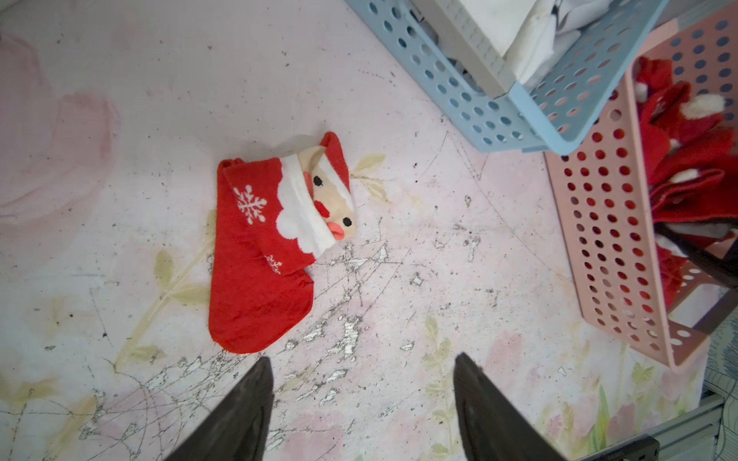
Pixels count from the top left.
Question: If you covered the half of the photo that doesn't show the part of the pink basket located at (598, 178), which half would stay visible, right or left?
Answer: right

Question: After turning this image 90 degrees to the right, is the blue basket located at (511, 120) in the top or bottom half?
Answer: bottom

